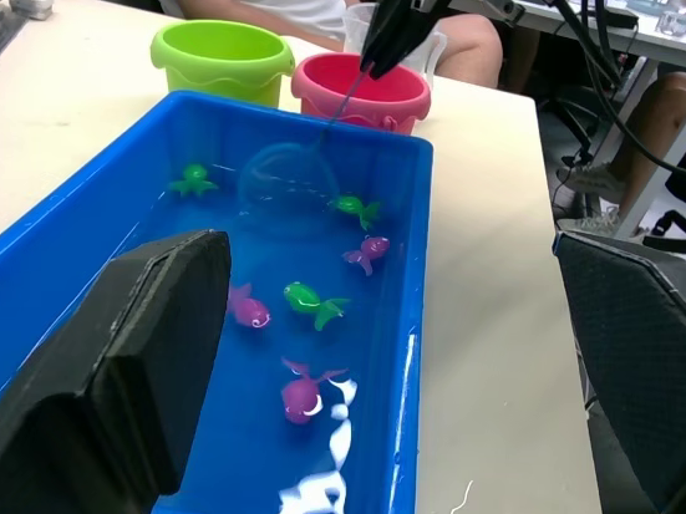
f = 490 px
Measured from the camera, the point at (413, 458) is 15.9 cm away.
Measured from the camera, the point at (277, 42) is 42.3 cm away.
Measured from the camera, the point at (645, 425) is 6.8 cm away.
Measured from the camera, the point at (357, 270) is 31.4 cm away.
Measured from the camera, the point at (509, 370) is 28.4 cm away.
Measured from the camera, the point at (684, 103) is 114.7 cm away.
